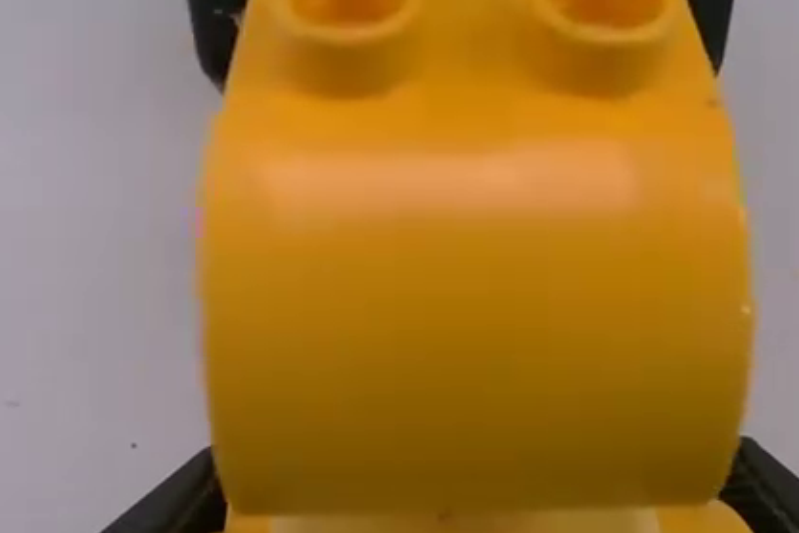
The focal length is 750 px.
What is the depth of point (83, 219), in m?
0.137
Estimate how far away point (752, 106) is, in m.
0.153
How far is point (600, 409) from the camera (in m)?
0.048
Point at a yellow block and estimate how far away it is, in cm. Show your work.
Location: (476, 288)
Edges: (203, 180), (734, 170)
Apparent size = √((734 - 203)² + (180 - 170)²) = 531 px
Real size ≈ 3.3 cm
Distance = focal length × real size / apparent size = 750 × 3.3 / 531 = 4.7 cm
